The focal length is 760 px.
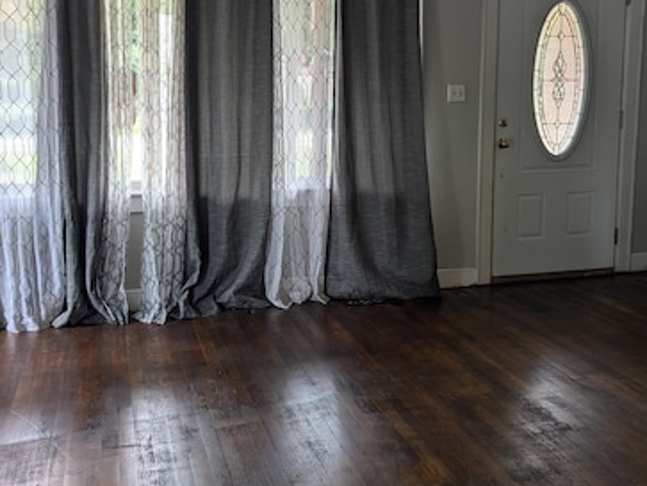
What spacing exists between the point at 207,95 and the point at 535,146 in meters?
2.15

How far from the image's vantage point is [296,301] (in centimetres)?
452

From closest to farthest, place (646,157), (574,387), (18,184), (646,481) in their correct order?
(646,481) → (574,387) → (18,184) → (646,157)

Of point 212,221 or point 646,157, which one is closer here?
point 212,221

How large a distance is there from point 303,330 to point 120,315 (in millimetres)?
1013

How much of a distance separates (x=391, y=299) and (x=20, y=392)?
216 centimetres

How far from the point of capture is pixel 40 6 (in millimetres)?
3842

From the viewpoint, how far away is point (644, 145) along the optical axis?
507 centimetres

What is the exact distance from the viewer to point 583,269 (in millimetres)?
5136

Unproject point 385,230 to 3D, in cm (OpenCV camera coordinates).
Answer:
(38, -8, 456)

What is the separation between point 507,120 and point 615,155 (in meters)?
0.85

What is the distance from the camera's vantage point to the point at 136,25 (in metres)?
4.01

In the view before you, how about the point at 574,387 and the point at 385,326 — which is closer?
the point at 574,387

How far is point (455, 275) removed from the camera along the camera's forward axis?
16.1 feet

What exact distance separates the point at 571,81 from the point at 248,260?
240 centimetres

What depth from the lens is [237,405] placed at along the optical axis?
3170mm

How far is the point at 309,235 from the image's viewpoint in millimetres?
4515

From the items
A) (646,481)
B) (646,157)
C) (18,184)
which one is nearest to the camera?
(646,481)

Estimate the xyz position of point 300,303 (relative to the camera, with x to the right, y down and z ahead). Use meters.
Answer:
(-0.14, 0.36, 4.52)

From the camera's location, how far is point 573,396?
3.25 m

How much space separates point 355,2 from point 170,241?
1735 millimetres

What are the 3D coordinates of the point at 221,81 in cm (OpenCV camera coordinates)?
(-57, -91, 417)

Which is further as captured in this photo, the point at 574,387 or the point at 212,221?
the point at 212,221
